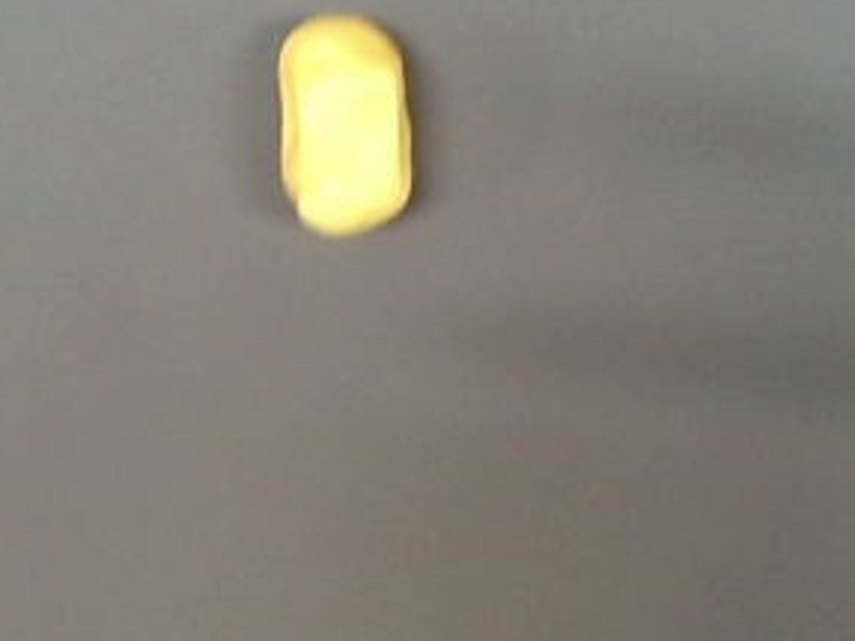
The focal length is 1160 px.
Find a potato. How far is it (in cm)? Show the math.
Position in the image: (347, 123)
Opposite edges: (347, 13), (347, 237)
Size in pixels = 237 − 13 = 224 px
Physical size ≈ 9.5 cm
Depth = focal length × physical size / size in pixels = 1160 × 9.5 / 224 = 49.2 cm
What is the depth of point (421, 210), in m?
0.540
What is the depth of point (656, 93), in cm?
51.4
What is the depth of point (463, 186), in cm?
53.5
